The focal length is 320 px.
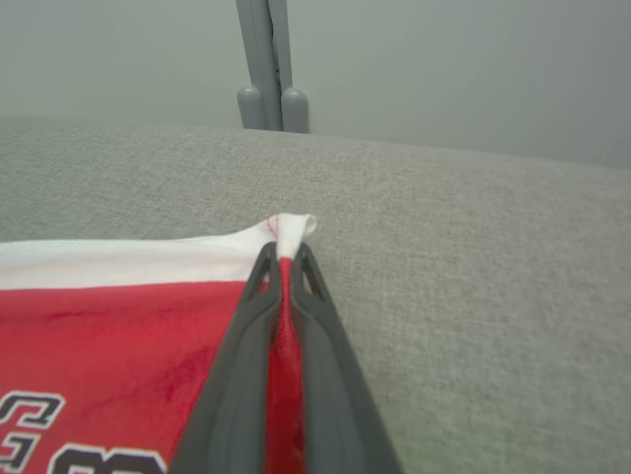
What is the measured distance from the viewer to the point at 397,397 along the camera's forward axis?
0.11m

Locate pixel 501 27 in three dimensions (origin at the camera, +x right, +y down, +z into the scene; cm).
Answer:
(19.3, -21.8, 33.6)

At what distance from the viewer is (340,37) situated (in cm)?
37.6

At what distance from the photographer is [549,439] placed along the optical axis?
0.333ft

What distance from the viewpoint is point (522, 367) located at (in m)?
0.12

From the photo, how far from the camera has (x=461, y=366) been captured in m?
0.12

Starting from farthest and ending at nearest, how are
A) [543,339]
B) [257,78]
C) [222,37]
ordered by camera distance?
[257,78] > [222,37] > [543,339]

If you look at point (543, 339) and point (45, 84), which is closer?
point (543, 339)

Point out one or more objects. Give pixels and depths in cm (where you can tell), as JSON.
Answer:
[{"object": "grey post", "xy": [264, 66], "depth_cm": 42.5}, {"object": "cloth clamped there", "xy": [284, 253]}, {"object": "garment", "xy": [35, 368]}]

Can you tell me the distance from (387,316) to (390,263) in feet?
0.09

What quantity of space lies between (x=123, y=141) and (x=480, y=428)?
0.24m

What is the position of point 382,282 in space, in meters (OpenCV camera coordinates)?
(0.027, 0.019, 0.136)

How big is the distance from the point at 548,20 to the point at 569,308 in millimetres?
338

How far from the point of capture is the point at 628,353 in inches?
4.75

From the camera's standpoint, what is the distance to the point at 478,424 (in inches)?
4.05

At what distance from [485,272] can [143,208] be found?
0.17 m

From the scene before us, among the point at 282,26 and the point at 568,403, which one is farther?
the point at 282,26

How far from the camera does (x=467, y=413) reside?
105 millimetres
